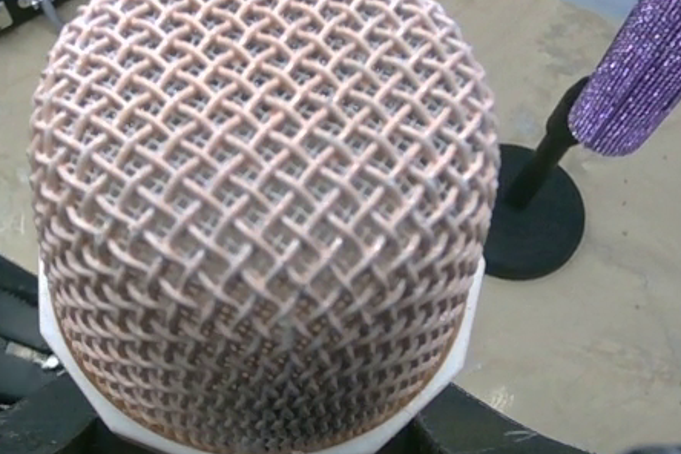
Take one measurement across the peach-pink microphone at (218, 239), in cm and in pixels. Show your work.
Actual size ~ 6.4 cm
Endpoints: (77, 381), (446, 13)
Size in the image = sqrt((446 - 77)**2 + (381 - 13)**2) = 521 px
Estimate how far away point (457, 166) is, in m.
0.070
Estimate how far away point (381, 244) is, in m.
0.066
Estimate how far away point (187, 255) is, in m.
0.065
